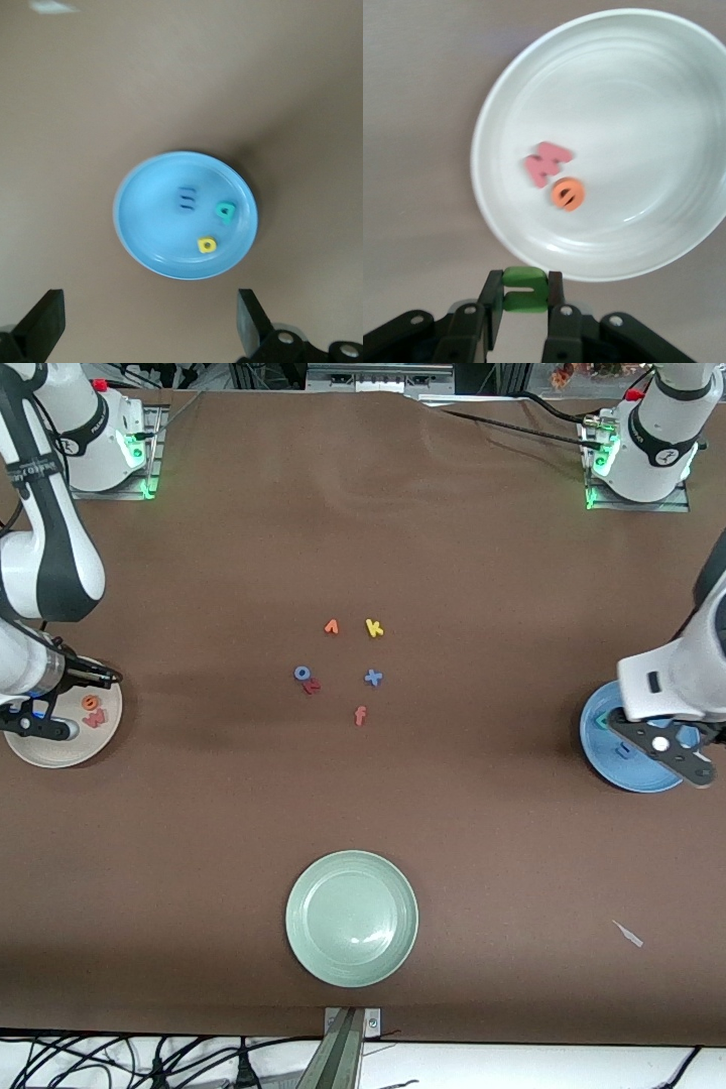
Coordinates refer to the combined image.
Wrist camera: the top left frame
Prompt: Which object lies further away from the lens, point (297, 84) or the blue plate @ (145, 227)?
Response: Looks like the blue plate @ (145, 227).

Prompt: the depth at point (148, 150)?
Response: Its depth is about 40.1 centimeters.

Prompt: Point (186, 260) or point (362, 20): which one is nearer the camera?
Response: I'd say point (362, 20).

Prompt: From the camera, how far is point (156, 109)?
Response: Close to 38.2 centimeters.

Prompt: What's the depth to point (114, 134)?
Response: Somewhere near 39.8 centimeters.

Prompt: What is the depth value of point (257, 267)?
Response: It's roughly 44.7 centimeters from the lens.

Prompt: Tell me the distance between the blue plate @ (145, 227) and point (297, 84).
Response: Somewhere around 27.8 centimeters.

